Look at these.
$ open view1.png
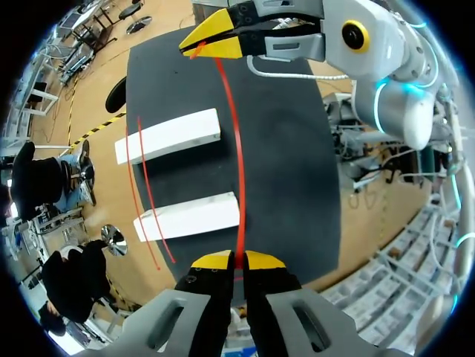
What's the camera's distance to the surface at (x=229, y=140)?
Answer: approx. 17.7 in
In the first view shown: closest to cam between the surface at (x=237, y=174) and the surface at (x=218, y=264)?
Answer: the surface at (x=218, y=264)
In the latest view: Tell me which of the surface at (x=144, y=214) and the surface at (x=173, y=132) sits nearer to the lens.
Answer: the surface at (x=173, y=132)
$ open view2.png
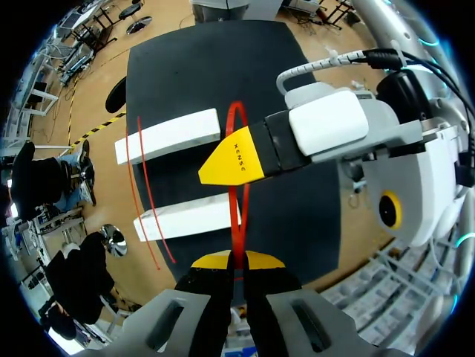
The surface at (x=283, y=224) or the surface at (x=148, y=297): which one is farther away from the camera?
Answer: the surface at (x=148, y=297)
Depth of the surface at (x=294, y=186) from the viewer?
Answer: approx. 19.3 in
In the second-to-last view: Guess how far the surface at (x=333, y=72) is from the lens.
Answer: approx. 48.4 in
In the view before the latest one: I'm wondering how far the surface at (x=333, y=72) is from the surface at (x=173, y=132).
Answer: approx. 74.8 in
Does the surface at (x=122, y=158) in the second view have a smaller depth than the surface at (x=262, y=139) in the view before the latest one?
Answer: yes
